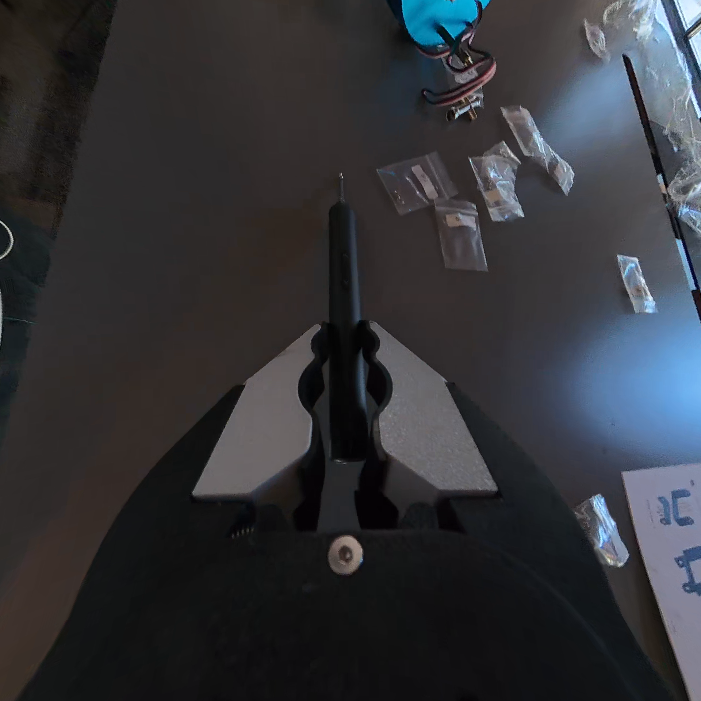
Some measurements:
**Which one is farther, camera-wise: the surface at (208, 449) or the dark table at (212, 189)?**
dark table at (212, 189)

**I'm wondering how far the slim black pen-shaped screwdriver at (344, 280) is from the surface at (312, 215). Use m. Digits only.**
0.072

**Does the gap between the lens and the slim black pen-shaped screwdriver at (344, 280) exceed 0.19m? Return a boolean.**
False

**Relative to the camera, is the surface at (628, 401) farther off than the surface at (167, 219)? Return a boolean.**
True

**Depth to the surface at (428, 184), please. Use m. Digits only.**
0.240

